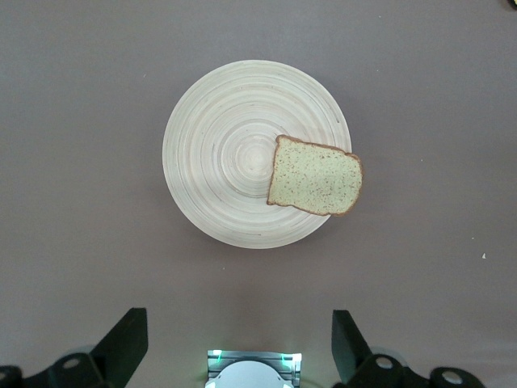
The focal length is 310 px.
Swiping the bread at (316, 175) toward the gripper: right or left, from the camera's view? Left
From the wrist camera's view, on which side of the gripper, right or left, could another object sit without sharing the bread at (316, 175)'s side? Left
